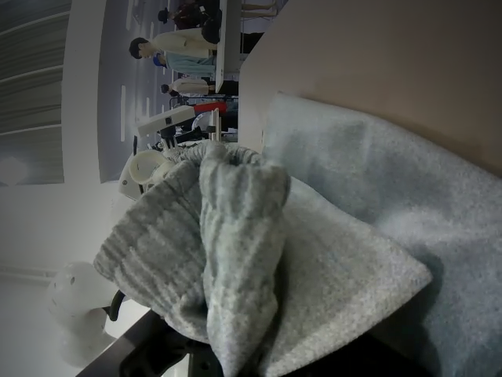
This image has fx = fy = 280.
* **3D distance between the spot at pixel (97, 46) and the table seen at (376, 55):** 15.1 ft
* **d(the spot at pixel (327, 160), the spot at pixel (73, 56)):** 15.5 ft
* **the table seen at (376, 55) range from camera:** 0.4 ft
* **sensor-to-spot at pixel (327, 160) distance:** 0.6 ft
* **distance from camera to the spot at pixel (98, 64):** 11.5 ft
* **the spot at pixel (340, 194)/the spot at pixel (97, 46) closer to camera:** the spot at pixel (340, 194)
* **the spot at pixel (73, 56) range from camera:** 11.0 ft
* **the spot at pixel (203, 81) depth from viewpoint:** 15.5 ft
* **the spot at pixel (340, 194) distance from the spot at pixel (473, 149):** 0.3 ft
